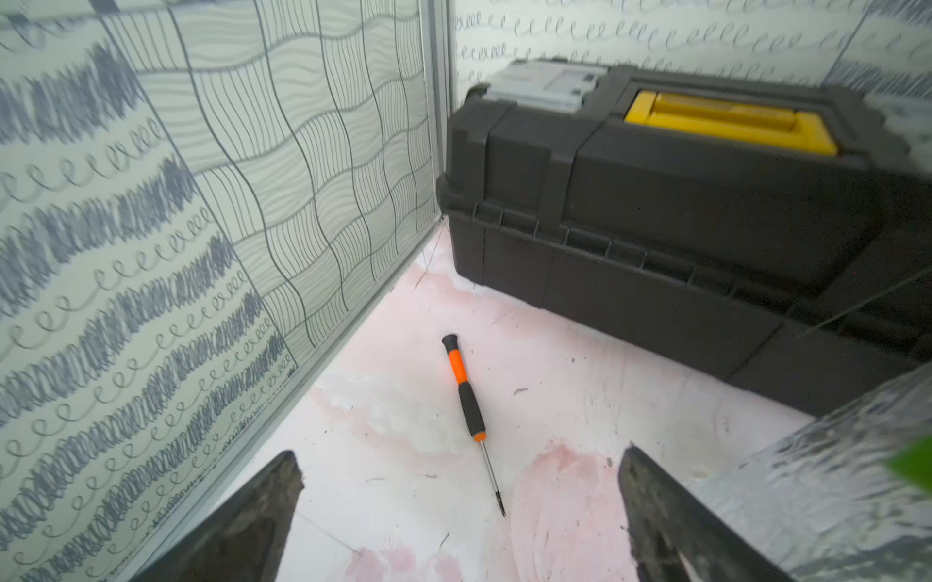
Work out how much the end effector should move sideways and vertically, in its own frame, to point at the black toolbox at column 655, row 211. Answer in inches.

5.4 inches right, 1.1 inches up

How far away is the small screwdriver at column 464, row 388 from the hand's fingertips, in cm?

19.2 centimeters

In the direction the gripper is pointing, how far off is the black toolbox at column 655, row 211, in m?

0.163 meters

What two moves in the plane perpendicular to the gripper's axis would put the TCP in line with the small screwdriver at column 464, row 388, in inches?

0.2 inches right, 4.6 inches down

